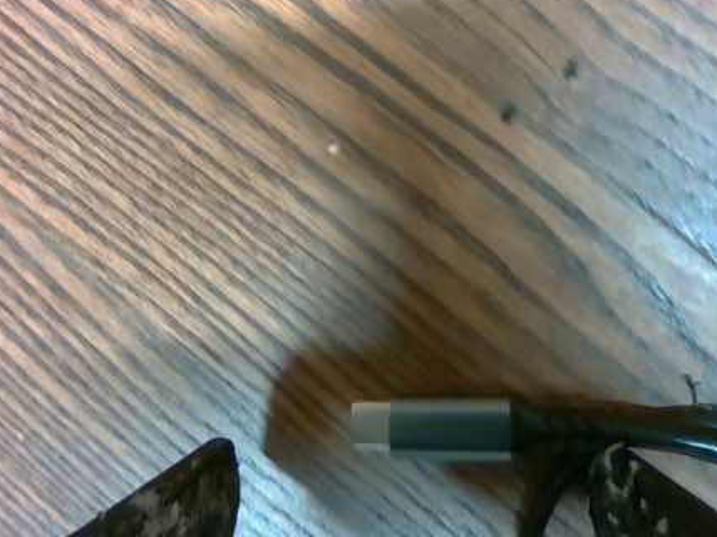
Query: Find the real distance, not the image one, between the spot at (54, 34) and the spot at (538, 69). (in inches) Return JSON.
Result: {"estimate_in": 3.6}
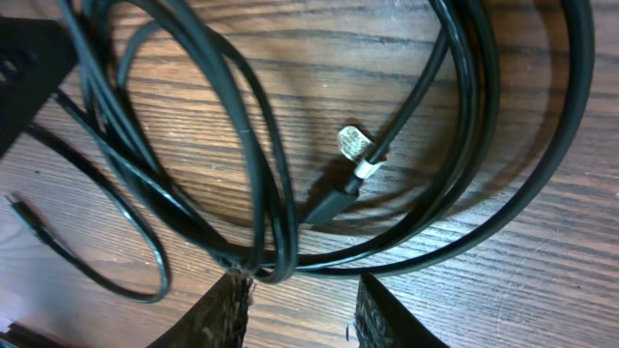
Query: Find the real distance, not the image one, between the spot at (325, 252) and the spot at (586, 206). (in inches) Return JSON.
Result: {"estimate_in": 3.5}
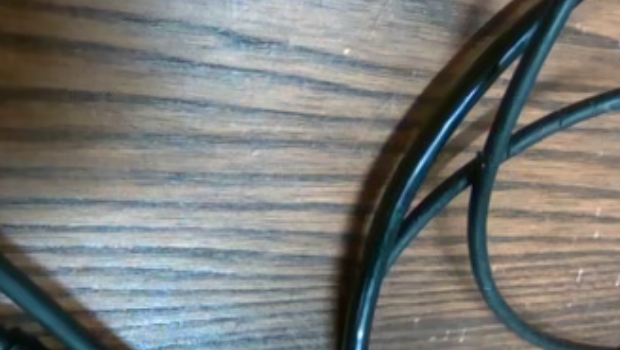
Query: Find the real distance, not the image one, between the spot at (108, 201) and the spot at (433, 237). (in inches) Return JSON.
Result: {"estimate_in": 2.4}
